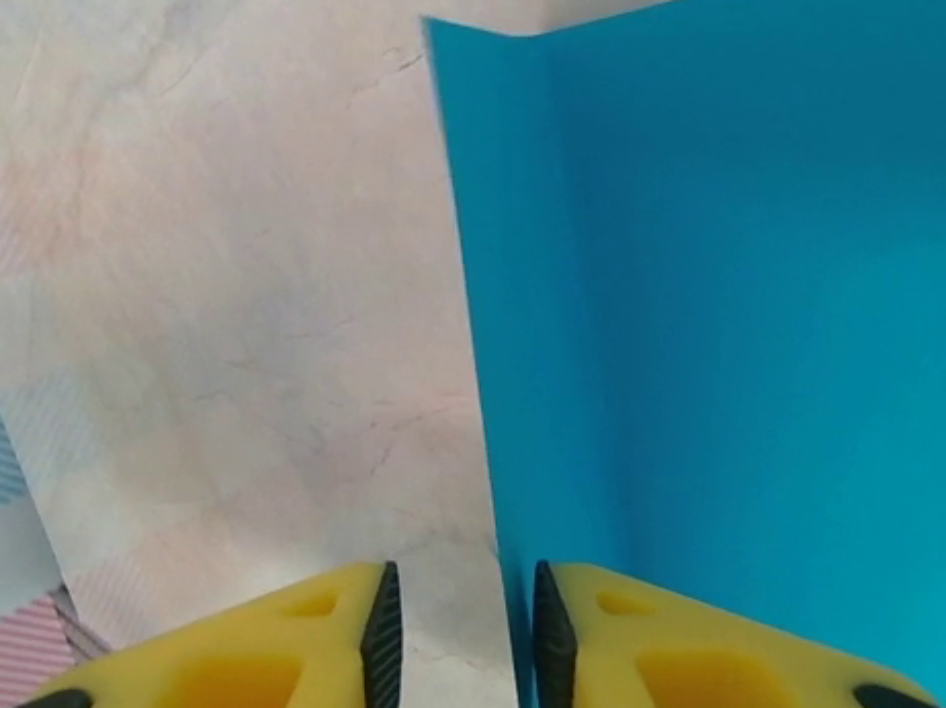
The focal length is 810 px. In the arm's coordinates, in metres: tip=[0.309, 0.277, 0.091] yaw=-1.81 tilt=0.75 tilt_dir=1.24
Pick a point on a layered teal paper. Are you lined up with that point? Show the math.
Layered teal paper: pixel (787, 224)
Where the gripper would land if lowered straight down: (755, 370)
Offset right in the picture ≈ 0.002 m
Offset up in the picture ≈ 0.028 m
Picture right, in the arm's axes = (cos(yaw), sin(yaw)) = (cos(-1.81), sin(-1.81)) = (-0.237, -0.972)
Picture up, in the arm's axes = (-sin(yaw), cos(yaw)) = (0.972, -0.237)
Move = offset right * picture right + offset up * picture up = 0.002 * (-0.237, -0.972) + 0.028 * (0.972, -0.237) = (0.027, -0.009) m
New position = tip + move = (0.309, 0.277) + (0.027, -0.009) = (0.336, 0.268) m
Distance to move = sqrt(0.027^2 + (-0.009)^2) = 0.028 m
Lined up (within 0.02 m)? 0.028 >= 0.02, so no
